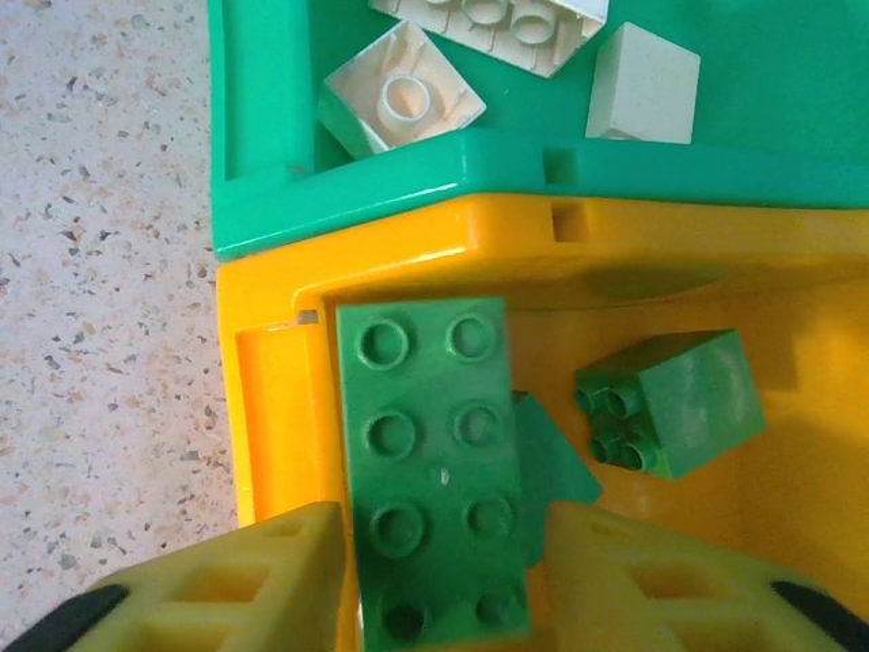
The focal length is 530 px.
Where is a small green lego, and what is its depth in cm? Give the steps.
Position in the image: (666, 400)
Endpoints: (591, 432), (752, 379)
Span in pixels = √((752 − 591)² + (432 − 379)²) = 169 px
Physical span ≈ 4.9 cm
Distance from the camera = focal length × physical span ÷ span in pixels = 530 × 4.9 ÷ 169 = 15.4 cm
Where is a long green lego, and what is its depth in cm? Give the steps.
Position in the image: (428, 435)
Endpoints: (349, 480), (518, 465)
Span in pixels = √((518 − 349)² + (480 − 465)²) = 170 px
Physical span ≈ 2.9 cm
Distance from the camera = focal length × physical span ÷ span in pixels = 530 × 2.9 ÷ 170 = 9.0 cm
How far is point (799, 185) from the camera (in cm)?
10.6
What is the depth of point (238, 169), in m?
0.114
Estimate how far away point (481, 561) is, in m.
0.091
